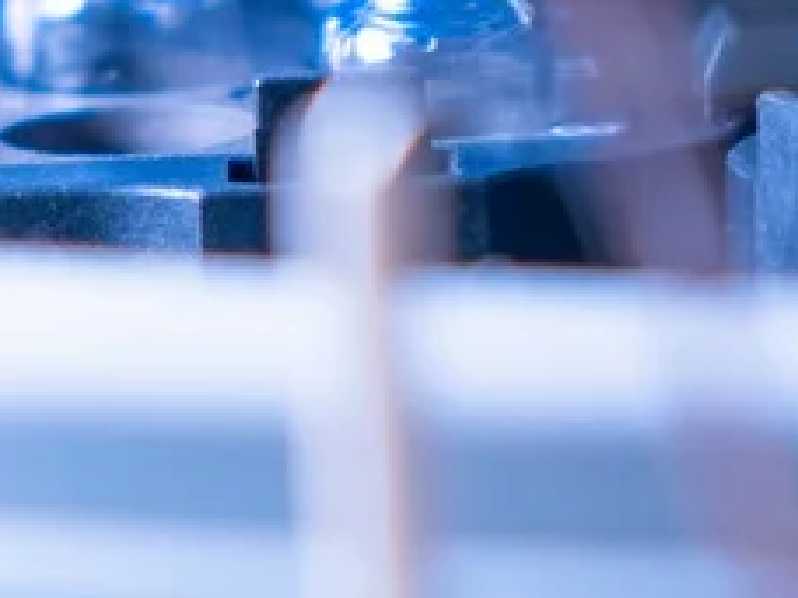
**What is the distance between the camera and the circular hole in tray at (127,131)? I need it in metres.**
0.221 m or so.

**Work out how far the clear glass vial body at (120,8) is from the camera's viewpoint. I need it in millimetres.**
248 mm or so.

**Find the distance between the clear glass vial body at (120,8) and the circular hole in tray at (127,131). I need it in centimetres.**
roughly 2.8 cm

